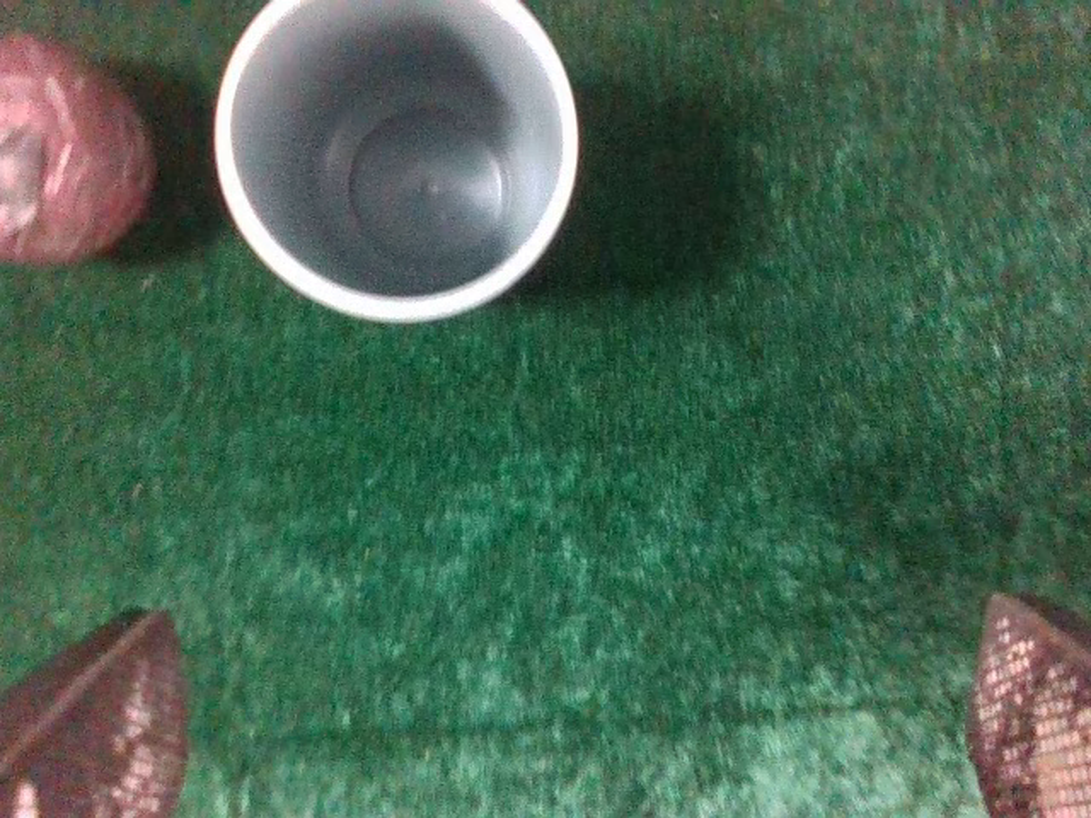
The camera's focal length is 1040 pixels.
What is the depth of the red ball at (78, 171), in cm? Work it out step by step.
True span: about 5.1 cm
Opposite edges: (78, 57), (78, 259)
Apparent span = 259 - 57 = 202 px
Distance = focal length * true span / apparent span = 1040 * 5.1 / 202 = 26.3 cm
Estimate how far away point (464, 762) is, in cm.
34.2
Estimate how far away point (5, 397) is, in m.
0.316
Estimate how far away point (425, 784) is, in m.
0.342
